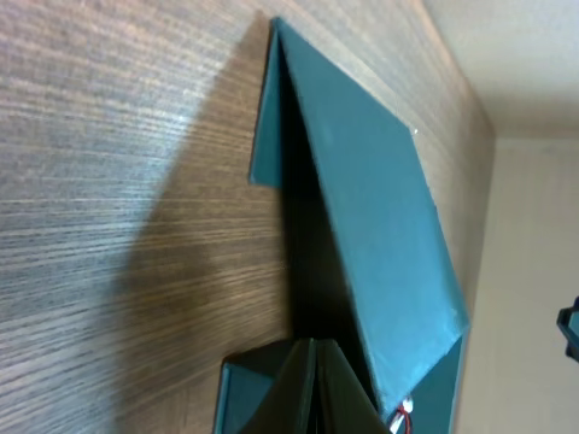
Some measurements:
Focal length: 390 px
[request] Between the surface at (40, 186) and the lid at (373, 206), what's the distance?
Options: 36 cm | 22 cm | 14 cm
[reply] 14 cm
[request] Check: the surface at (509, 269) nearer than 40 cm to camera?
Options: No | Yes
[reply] No
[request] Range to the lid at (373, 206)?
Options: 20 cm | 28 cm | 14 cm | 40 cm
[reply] 20 cm
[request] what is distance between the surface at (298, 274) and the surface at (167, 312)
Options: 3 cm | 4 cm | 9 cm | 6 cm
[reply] 9 cm
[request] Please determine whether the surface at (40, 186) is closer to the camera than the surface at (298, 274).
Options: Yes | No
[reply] Yes
